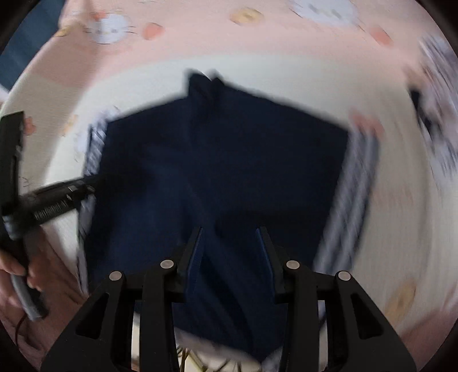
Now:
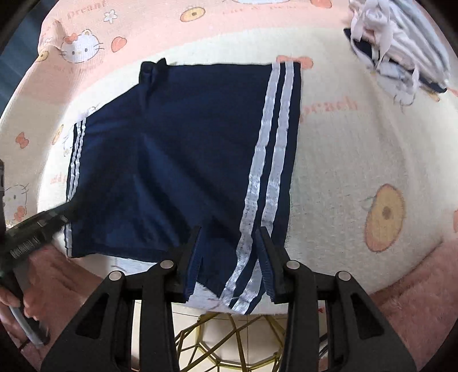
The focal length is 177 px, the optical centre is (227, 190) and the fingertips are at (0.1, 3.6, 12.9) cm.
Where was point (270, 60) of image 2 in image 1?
[339, 112]
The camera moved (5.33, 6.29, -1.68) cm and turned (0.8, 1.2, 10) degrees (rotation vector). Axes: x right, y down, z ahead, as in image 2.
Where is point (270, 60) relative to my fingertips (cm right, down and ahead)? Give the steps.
Match in image 1: (339, 112)
Lens distortion: too large to triangulate
Depth ~ 18.3 cm
Right of the camera ~ 5.7 cm
Down from the camera ~ -17.3 cm
Offset = (right, down, depth) - fingertips = (5.7, -17.3, 18.3) - (0.1, 3.6, 12.9) = (5.6, -20.9, 5.4) cm
Would closing now pinch that exact spot? no
